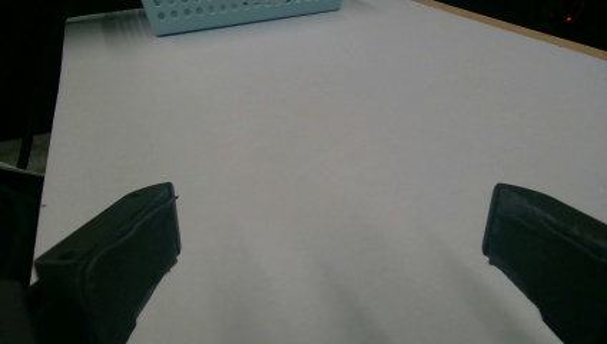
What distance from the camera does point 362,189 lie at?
0.184 m

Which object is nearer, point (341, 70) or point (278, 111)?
point (278, 111)

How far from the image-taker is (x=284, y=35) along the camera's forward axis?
379 mm

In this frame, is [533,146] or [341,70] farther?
[341,70]

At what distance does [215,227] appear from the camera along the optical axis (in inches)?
6.43

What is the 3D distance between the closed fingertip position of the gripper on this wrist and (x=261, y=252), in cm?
5.8

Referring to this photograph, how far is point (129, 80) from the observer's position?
0.290 meters

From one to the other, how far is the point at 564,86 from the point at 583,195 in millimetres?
156

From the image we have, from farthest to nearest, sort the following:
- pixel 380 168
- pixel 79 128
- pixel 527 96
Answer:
pixel 527 96 → pixel 79 128 → pixel 380 168

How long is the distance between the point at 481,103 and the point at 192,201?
240 mm

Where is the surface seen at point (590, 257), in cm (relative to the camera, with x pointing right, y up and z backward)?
(5.7, -1.7, -6.1)

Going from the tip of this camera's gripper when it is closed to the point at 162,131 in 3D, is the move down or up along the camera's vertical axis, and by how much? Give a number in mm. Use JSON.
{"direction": "up", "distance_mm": 39}

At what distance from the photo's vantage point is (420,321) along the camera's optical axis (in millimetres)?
127

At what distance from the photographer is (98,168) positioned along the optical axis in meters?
0.199

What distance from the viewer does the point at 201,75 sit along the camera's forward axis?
0.298 meters

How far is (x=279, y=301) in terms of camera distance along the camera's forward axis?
0.133 m

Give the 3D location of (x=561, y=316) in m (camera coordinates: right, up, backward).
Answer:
(0.057, -0.032, -0.068)

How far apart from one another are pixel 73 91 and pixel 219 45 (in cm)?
15.4

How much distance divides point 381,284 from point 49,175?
0.210m

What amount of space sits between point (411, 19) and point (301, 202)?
37.5 centimetres

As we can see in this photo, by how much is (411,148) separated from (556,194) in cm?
8.6

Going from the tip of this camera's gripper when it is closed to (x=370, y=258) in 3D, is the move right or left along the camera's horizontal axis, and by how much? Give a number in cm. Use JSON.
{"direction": "right", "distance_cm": 2.4}

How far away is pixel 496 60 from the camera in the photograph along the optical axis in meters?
0.325

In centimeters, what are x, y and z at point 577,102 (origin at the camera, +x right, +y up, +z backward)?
(23.2, 5.9, -26.0)

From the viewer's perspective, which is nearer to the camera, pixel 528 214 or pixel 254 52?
pixel 528 214

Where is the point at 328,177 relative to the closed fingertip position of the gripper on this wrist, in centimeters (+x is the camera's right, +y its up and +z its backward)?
(0.7, 0.6, -8.0)

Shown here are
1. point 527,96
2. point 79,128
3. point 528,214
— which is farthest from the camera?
point 527,96
